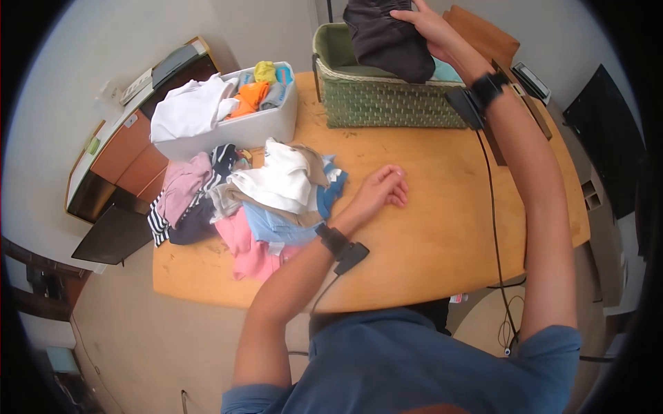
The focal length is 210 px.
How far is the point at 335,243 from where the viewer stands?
36.2 centimetres

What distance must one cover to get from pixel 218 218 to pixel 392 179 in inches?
13.32

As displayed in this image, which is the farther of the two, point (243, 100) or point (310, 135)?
point (310, 135)

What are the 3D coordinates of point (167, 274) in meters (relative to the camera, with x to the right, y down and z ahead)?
(-0.426, 0.175, 0.432)

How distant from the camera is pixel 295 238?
1.265ft

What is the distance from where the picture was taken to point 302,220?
38.8cm

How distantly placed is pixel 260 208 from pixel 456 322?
1302 millimetres

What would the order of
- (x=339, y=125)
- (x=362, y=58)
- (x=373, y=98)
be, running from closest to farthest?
(x=362, y=58) → (x=373, y=98) → (x=339, y=125)

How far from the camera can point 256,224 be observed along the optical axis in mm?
360

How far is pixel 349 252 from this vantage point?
0.373m

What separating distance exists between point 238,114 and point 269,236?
10.58 inches

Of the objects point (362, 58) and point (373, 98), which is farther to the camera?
point (373, 98)

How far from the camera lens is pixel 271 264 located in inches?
15.81

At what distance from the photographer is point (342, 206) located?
0.430 metres

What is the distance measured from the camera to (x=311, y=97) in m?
0.544

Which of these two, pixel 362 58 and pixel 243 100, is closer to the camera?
pixel 362 58

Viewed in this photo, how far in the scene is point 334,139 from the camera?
49.8cm

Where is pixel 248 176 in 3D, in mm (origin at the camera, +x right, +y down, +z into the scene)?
(-149, -60, 382)

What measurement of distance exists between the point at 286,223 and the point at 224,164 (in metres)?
0.199

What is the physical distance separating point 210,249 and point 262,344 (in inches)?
10.33

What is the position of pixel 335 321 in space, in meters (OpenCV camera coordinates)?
(0.020, 0.277, 0.472)

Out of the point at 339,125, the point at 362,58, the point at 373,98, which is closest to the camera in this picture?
the point at 362,58

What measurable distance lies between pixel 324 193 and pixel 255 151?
22.7 centimetres
